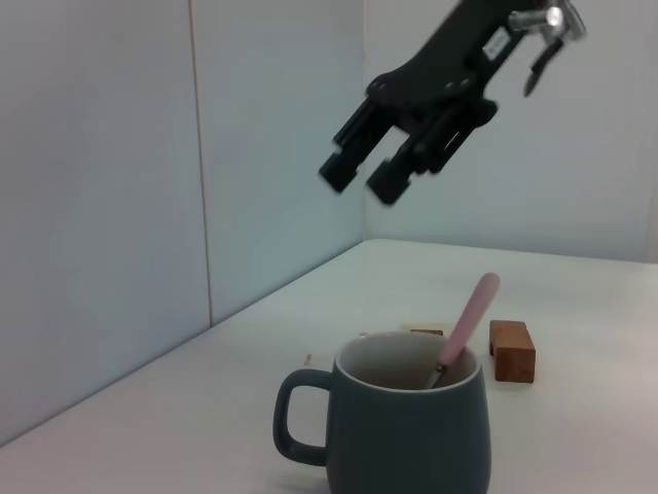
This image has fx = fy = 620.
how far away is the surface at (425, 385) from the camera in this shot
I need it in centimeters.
approx. 37.8cm
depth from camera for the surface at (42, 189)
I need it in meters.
approx. 0.449m
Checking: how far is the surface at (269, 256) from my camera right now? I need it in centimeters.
approx. 73.8cm
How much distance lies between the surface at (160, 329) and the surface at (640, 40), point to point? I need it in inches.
approx. 27.0in
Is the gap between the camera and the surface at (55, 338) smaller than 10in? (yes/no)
no
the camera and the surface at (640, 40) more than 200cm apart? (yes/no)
no
